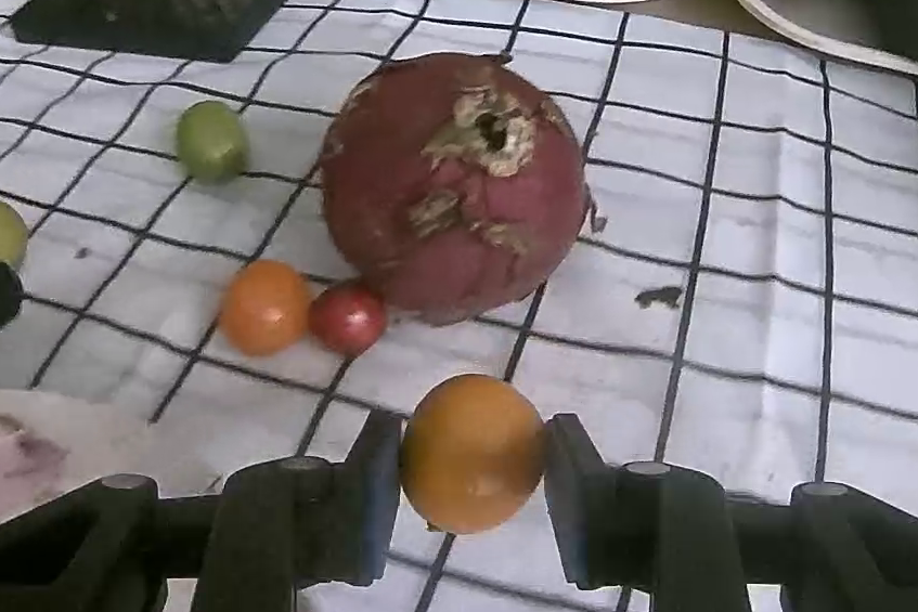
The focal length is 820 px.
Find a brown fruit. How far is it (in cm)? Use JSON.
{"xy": [474, 439], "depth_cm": 13.4}
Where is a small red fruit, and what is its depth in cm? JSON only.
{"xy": [348, 316], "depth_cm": 22.9}
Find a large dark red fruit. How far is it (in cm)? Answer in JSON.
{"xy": [456, 199], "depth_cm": 19.8}
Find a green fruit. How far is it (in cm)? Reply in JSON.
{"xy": [209, 131], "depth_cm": 27.9}
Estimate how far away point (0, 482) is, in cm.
18.8
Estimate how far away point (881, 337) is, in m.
0.232
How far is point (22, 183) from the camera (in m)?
0.294
